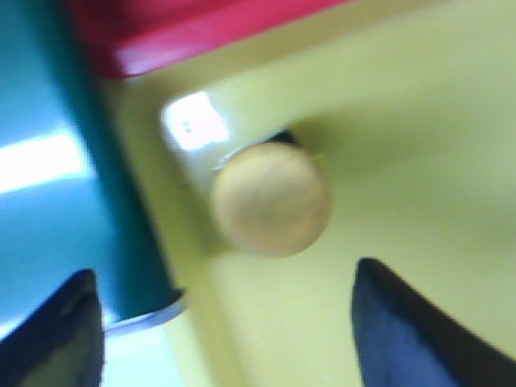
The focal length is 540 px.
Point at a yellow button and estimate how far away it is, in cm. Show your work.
Position in the image: (270, 196)
Edges: (210, 198), (330, 198)
Apparent size = 330 − 210 = 120 px
Physical size ≈ 3.8 cm
Depth = focal length × physical size / apparent size = 540 × 3.8 / 120 = 17.1 cm
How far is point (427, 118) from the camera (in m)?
0.24
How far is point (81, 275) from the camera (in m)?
0.11
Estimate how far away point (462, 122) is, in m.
0.24
